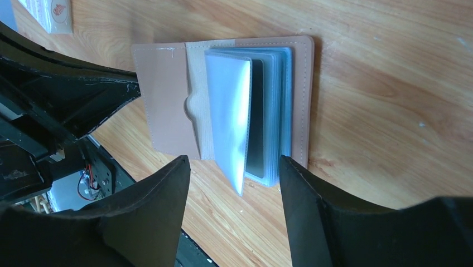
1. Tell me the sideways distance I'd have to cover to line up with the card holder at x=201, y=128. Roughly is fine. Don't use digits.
left one inch
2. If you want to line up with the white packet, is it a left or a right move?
left
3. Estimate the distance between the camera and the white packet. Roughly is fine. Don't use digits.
twelve inches
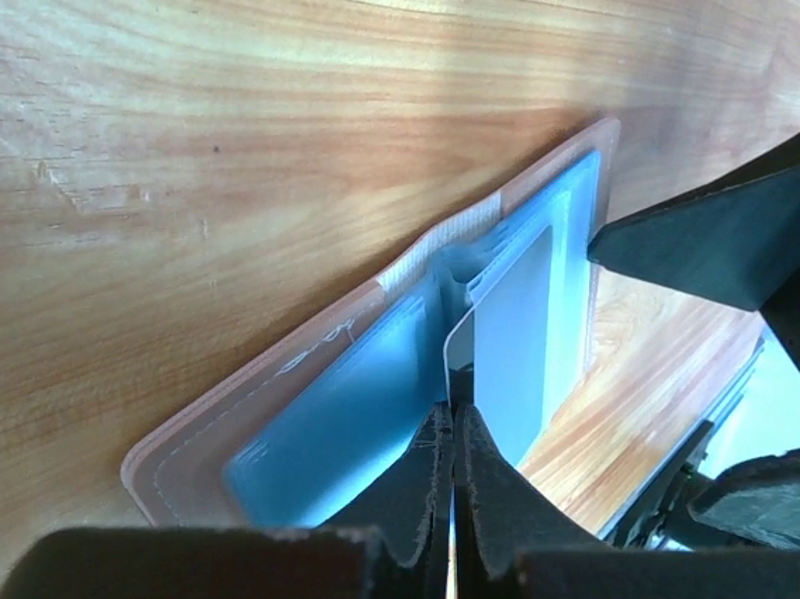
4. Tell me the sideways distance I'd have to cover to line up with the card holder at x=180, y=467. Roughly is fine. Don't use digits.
left two inches
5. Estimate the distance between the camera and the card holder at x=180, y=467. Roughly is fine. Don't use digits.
four inches
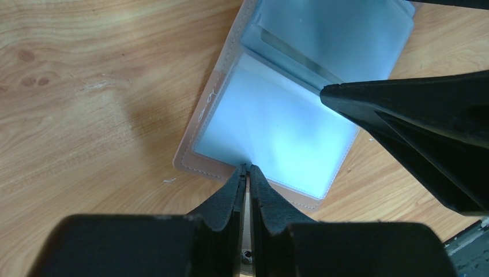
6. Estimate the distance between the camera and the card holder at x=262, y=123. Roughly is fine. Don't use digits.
six inches
